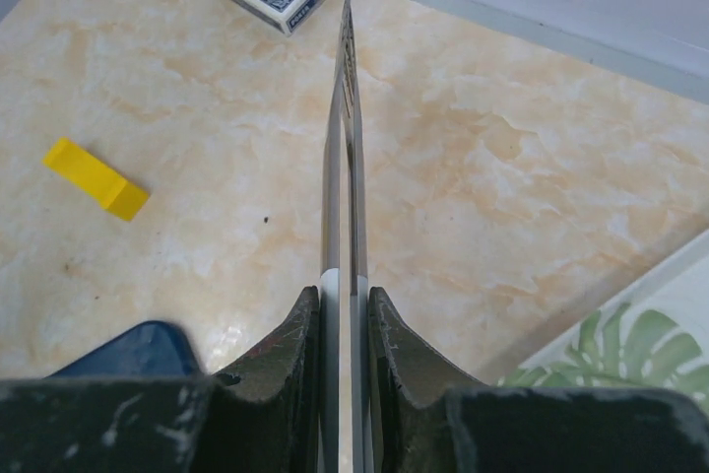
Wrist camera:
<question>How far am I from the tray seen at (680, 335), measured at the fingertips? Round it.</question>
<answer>The tray is 20 cm away.</answer>
